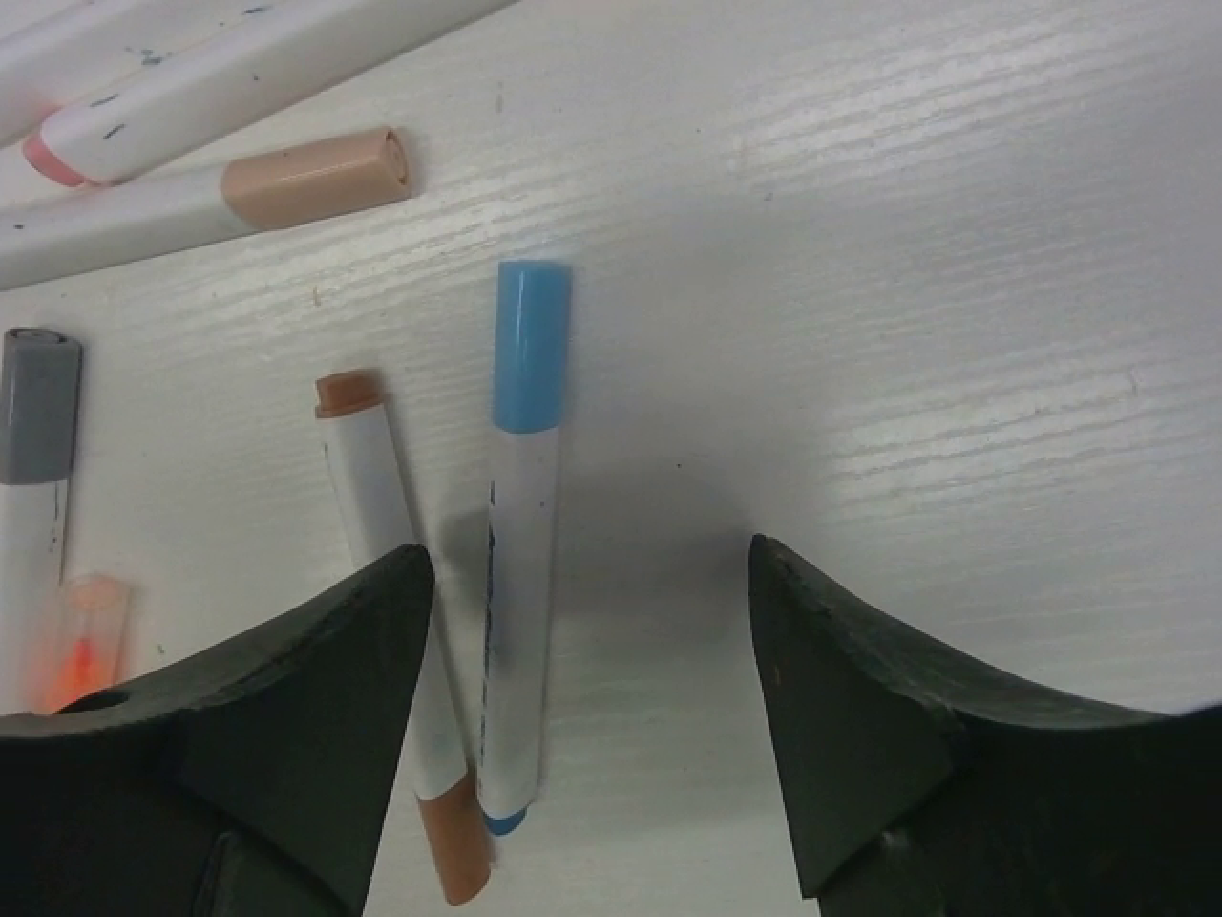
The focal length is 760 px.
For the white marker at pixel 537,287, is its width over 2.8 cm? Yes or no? No.
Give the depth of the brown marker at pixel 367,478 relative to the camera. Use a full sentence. The camera's distance to the brown marker at pixel 367,478 comes out to 15.0 cm.
